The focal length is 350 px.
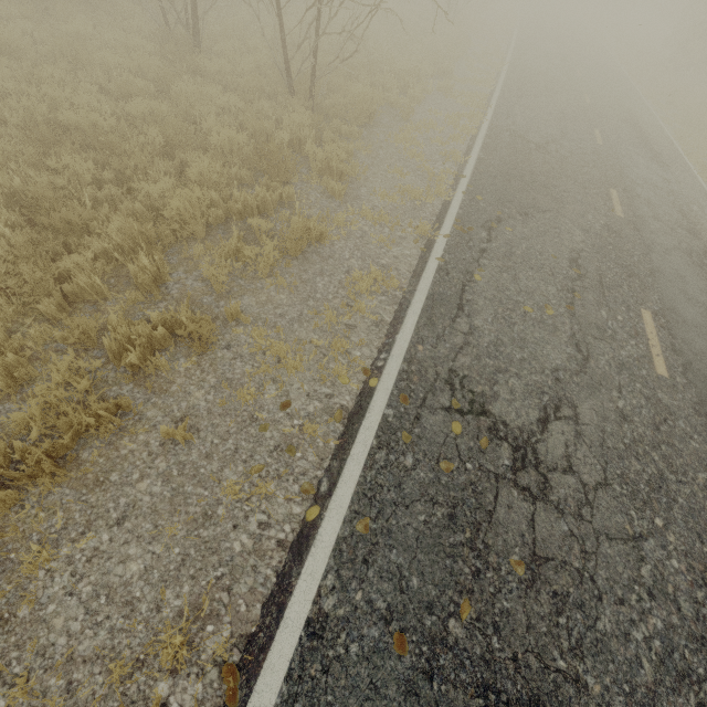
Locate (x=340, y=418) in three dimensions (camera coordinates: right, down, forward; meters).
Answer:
(-0.14, 0.71, 3.87)

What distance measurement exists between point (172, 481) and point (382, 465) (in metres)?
1.97

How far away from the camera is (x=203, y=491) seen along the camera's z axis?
3.24m

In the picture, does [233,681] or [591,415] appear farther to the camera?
[591,415]

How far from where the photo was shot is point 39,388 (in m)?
2.78

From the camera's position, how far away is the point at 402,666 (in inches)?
103

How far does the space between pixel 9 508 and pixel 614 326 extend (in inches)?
300

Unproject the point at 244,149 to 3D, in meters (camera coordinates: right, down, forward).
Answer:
(-2.07, -3.88, 6.73)

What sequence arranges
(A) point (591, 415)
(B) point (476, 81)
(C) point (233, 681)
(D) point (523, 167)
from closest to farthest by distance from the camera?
(C) point (233, 681), (A) point (591, 415), (D) point (523, 167), (B) point (476, 81)

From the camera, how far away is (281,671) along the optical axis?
98.6 inches

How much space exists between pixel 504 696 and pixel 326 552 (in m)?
1.63

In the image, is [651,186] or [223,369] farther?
[651,186]

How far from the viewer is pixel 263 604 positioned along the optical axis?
280 centimetres

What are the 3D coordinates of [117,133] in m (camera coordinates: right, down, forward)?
(-4.14, -3.87, 6.21)

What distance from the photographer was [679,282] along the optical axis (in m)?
6.89

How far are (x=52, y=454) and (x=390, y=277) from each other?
443cm

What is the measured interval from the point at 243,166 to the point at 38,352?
16.1ft

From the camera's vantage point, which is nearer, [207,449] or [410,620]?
[410,620]

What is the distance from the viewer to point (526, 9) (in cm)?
3209

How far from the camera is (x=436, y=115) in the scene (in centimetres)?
1057

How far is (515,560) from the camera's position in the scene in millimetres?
3176

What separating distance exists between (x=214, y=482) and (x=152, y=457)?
2.06ft

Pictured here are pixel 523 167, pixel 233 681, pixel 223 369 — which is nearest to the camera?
pixel 233 681
